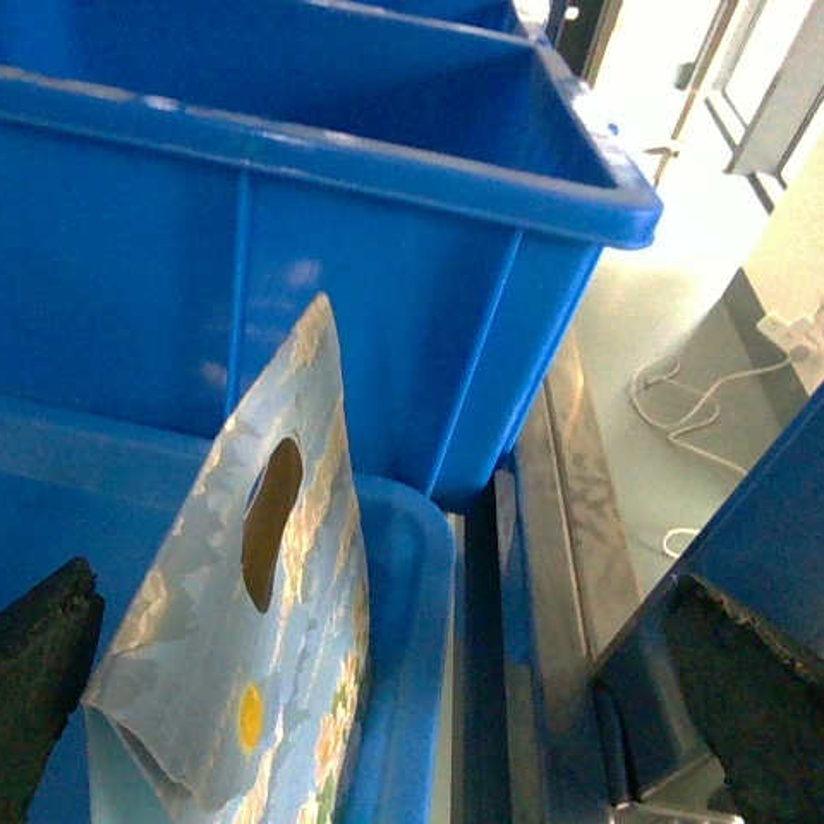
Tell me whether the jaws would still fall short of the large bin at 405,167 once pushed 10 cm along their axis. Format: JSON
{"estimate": true}
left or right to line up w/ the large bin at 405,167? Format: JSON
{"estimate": "right"}
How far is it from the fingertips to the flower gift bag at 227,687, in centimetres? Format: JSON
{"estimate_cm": 3.3}
